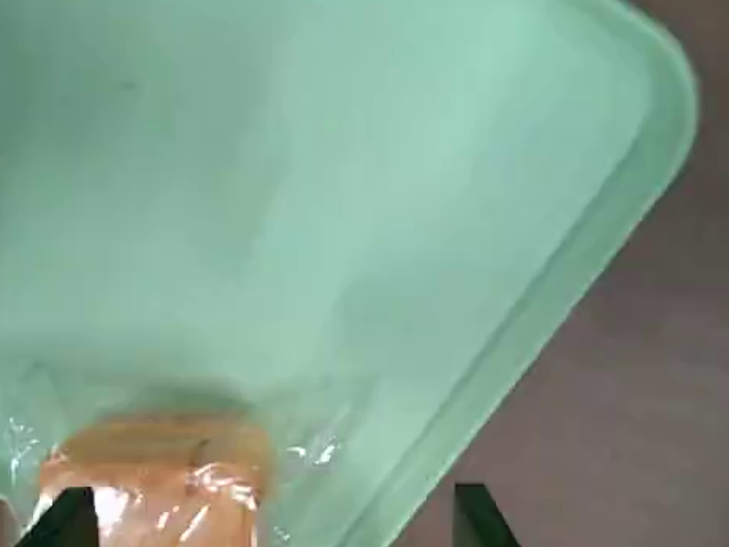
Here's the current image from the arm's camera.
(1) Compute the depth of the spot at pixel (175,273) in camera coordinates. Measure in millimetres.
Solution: about 219 millimetres
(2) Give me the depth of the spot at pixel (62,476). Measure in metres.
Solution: about 0.197 metres
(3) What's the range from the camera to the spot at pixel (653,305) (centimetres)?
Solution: about 23.6 centimetres
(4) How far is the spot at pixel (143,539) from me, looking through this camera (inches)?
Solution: about 7.7 inches
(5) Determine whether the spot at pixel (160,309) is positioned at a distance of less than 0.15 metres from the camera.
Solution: no
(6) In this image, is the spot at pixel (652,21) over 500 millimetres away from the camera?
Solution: no
